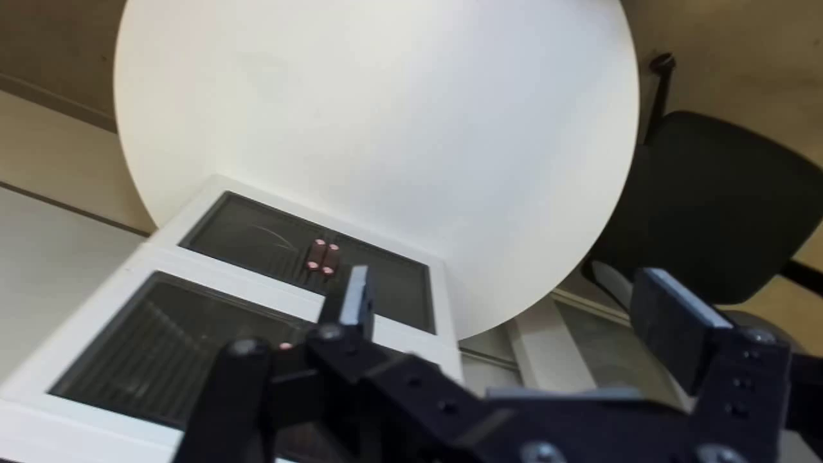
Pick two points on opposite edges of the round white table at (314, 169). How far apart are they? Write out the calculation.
Physical size ≈ 91.0 cm
Edges: (128, 169), (628, 169)
Size in pixels = 628 - 128 = 500 px
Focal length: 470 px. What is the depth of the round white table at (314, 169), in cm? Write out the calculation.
Depth = focal length × physical size / size in pixels = 470 × 91.0 / 500 = 85.5 cm
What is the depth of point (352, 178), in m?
0.87
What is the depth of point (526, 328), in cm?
116.9
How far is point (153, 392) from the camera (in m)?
0.45
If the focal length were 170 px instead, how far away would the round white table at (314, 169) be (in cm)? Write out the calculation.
Depth = focal length × physical size / size in pixels = 170 × 91.0 / 500 = 30.9 cm
